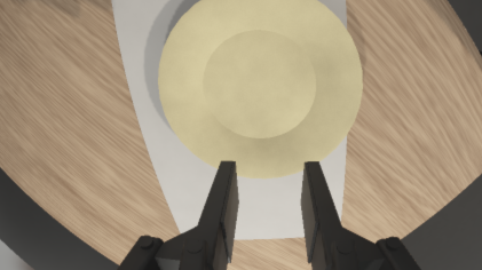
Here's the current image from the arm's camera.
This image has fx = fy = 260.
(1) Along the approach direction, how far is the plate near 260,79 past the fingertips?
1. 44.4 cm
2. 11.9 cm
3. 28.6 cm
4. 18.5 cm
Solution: 2
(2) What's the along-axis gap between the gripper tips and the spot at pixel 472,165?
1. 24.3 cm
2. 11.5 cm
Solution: 2
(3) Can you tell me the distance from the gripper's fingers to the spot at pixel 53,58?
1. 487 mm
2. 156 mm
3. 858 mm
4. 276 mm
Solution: 4
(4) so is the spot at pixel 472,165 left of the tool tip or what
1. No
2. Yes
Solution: 1
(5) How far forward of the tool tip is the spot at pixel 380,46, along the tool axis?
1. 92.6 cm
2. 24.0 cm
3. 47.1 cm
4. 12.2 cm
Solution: 4
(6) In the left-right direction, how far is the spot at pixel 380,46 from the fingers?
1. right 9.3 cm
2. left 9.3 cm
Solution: 1
